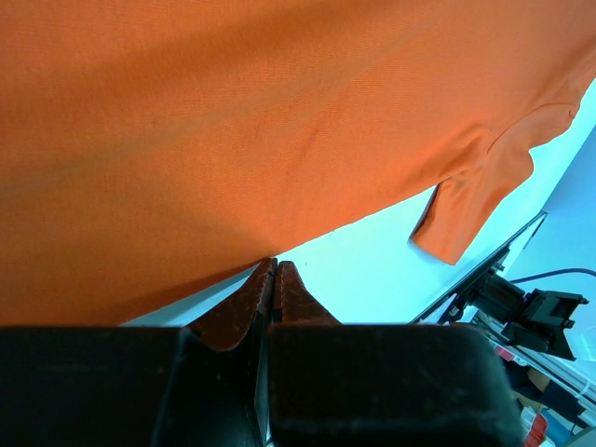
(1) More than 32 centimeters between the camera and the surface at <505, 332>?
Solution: yes
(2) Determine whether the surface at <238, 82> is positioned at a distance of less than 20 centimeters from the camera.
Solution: yes
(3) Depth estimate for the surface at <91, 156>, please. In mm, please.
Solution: About 86 millimeters from the camera.
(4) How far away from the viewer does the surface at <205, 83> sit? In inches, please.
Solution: Its depth is about 3.7 inches.
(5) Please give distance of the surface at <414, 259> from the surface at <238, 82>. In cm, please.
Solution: It's about 23.9 centimeters.
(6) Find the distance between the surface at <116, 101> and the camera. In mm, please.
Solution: Depth: 83 millimeters.
